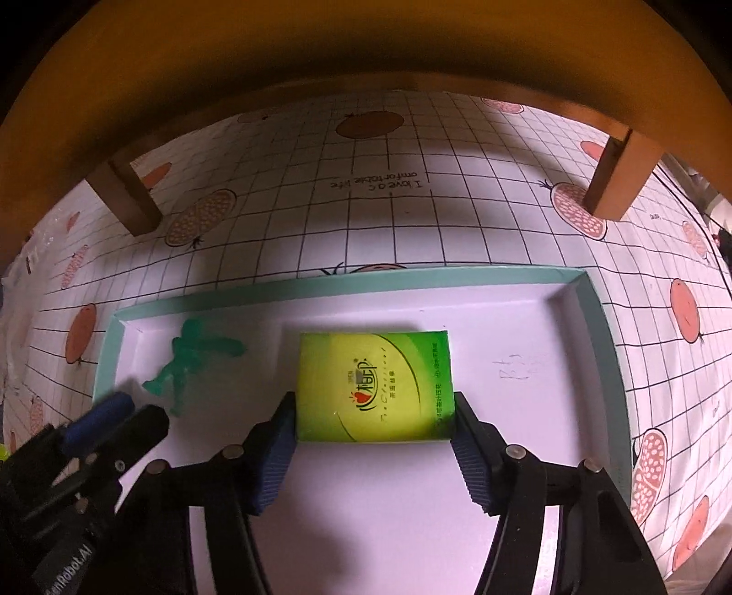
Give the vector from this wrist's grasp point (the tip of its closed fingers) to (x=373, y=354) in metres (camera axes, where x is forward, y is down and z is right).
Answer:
(-0.017, -0.023, 0.000)

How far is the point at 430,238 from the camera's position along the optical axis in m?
0.17

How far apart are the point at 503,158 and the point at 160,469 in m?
0.31

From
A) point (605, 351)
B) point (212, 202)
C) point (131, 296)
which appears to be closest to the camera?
point (605, 351)

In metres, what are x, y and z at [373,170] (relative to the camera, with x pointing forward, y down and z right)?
(0.203, -0.122, 0.002)

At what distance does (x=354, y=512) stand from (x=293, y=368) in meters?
0.08

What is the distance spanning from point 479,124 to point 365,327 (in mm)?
263

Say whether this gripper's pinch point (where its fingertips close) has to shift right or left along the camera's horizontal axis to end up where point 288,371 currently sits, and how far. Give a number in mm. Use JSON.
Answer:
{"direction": "left", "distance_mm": 43}

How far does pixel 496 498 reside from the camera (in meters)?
0.06

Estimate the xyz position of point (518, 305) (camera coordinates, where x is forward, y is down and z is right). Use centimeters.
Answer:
(14.4, -0.9, 8.4)

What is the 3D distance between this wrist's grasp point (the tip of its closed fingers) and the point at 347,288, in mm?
54

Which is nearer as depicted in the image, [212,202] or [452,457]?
[452,457]

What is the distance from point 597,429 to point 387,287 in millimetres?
142

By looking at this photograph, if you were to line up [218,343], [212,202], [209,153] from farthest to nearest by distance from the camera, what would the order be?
[209,153] > [212,202] > [218,343]

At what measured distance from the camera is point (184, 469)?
6.6 cm

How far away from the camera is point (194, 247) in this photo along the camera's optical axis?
184 mm

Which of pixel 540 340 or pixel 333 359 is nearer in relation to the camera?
pixel 333 359

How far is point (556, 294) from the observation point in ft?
0.47

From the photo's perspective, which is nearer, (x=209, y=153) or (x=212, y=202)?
(x=212, y=202)

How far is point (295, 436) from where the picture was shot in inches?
4.03

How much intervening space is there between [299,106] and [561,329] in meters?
0.38

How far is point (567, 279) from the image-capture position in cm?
13.1

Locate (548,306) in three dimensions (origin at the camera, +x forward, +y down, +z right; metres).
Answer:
(0.143, -0.009, 0.106)

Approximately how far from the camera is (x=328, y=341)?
116 millimetres

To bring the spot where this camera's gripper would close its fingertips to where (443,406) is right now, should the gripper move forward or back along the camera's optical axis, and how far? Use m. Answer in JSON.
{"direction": "back", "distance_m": 0.026}

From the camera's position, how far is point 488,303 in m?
0.15

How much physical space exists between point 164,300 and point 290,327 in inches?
3.20
